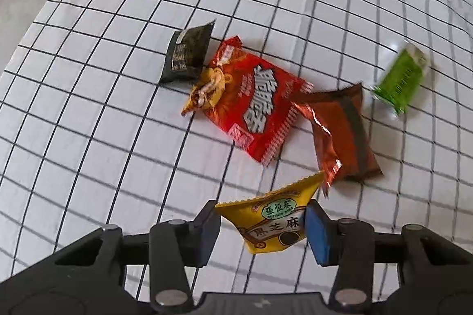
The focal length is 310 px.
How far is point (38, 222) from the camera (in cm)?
23.9
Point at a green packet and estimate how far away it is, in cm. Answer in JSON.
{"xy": [401, 77], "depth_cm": 34.1}
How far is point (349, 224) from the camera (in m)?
0.100
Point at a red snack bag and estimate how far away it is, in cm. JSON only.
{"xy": [257, 104], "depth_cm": 28.9}
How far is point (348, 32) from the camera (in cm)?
37.4
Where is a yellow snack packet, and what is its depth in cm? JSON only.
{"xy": [276, 222], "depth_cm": 14.2}
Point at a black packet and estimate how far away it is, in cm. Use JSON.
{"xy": [185, 54], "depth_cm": 28.2}
